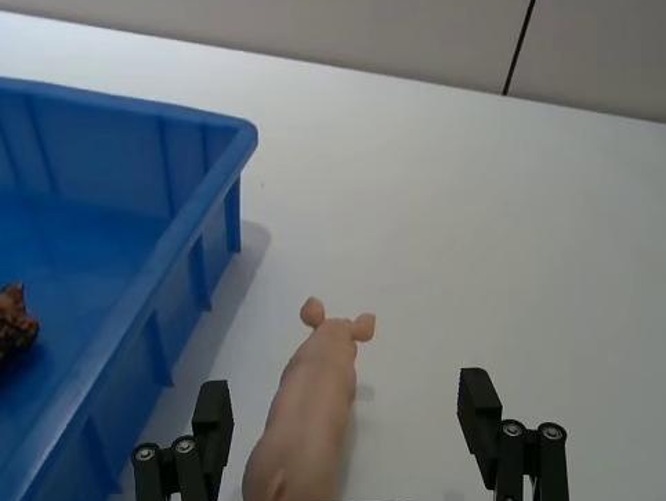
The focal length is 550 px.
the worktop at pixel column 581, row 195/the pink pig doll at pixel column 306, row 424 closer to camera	the pink pig doll
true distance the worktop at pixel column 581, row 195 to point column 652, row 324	122 millimetres
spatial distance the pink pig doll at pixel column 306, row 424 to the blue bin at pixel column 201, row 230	94 millimetres
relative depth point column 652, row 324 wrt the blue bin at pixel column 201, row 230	73 millimetres
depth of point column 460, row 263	326 millimetres
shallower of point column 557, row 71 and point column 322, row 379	point column 322, row 379
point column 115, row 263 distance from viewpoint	295 millimetres
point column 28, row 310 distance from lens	266 millimetres
